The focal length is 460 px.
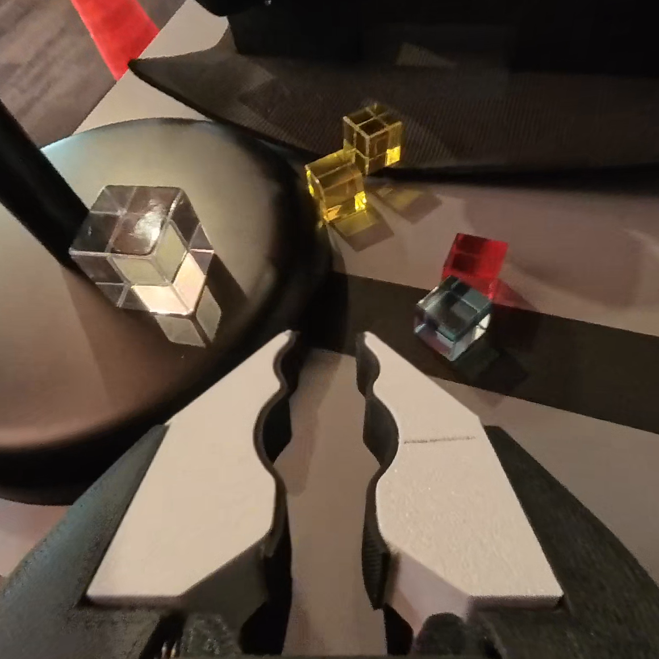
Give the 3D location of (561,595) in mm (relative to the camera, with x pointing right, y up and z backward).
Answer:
(32, -38, -60)

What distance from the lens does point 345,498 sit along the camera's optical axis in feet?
0.615

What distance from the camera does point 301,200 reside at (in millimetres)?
254

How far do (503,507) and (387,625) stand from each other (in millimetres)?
117

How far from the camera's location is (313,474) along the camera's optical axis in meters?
0.195

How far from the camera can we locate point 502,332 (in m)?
0.221

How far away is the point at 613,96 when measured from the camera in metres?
0.294

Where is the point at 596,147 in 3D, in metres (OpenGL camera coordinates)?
(0.149, 0.098, -0.268)

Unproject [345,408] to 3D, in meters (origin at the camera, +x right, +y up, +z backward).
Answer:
(0.008, -0.039, -0.210)

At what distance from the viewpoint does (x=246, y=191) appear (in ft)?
0.833

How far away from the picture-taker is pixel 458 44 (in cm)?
33.1

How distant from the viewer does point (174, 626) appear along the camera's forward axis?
5.8 centimetres

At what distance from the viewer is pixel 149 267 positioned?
0.599ft
